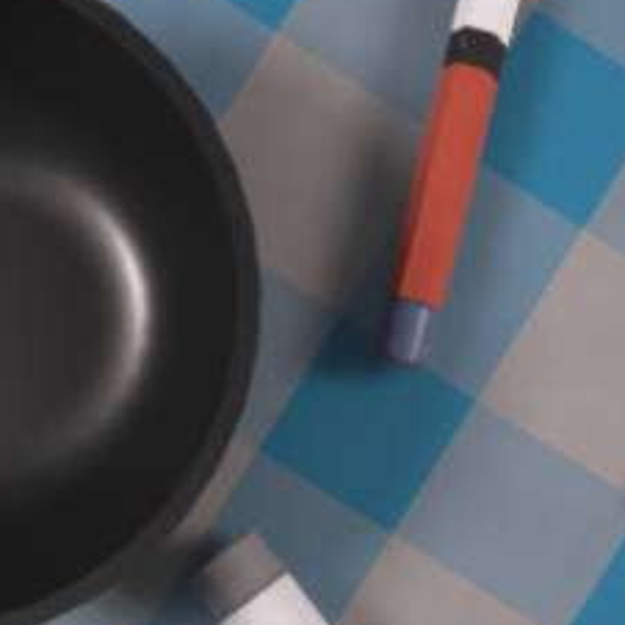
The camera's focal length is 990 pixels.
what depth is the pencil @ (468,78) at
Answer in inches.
6.1
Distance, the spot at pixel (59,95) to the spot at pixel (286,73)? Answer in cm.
3.5
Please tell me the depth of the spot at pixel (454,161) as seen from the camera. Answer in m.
0.154
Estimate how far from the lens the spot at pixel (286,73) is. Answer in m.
0.167
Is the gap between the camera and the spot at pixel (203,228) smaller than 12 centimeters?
No.
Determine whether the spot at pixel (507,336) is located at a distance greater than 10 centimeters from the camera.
Yes.
